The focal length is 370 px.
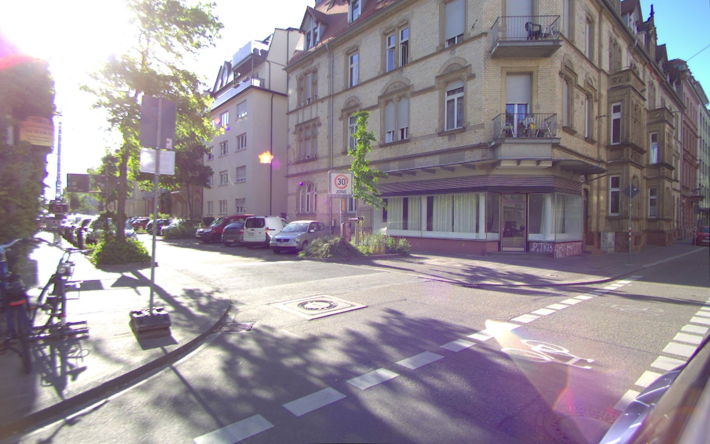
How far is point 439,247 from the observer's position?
17.0 m

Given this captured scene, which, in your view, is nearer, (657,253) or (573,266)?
(573,266)

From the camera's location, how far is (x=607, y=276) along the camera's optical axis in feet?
33.7

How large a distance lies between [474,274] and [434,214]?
7871 mm

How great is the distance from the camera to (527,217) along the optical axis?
19.3 m

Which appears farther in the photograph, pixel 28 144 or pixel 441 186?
pixel 441 186

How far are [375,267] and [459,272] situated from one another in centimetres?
246

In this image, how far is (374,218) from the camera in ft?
66.8

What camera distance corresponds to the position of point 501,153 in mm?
14686

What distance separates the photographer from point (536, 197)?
1897 cm

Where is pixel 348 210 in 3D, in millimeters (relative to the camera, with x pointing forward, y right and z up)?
(22578, -75, 423)

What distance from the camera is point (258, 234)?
63.1 feet

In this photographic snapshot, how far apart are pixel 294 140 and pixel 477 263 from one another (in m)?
18.0

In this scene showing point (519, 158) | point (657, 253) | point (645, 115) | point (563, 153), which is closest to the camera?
point (519, 158)

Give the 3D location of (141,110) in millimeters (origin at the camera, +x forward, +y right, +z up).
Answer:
(4672, -2656, 1315)

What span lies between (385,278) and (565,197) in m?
12.4

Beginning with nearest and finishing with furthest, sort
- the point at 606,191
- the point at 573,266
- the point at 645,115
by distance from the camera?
the point at 573,266, the point at 606,191, the point at 645,115

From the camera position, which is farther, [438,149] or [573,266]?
[438,149]

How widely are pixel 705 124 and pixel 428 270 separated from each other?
53706 millimetres

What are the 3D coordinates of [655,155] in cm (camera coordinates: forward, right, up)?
(2586, 2151, 420)

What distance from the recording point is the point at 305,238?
55.2ft

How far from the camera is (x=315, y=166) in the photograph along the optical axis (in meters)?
24.7

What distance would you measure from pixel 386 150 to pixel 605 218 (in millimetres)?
11968
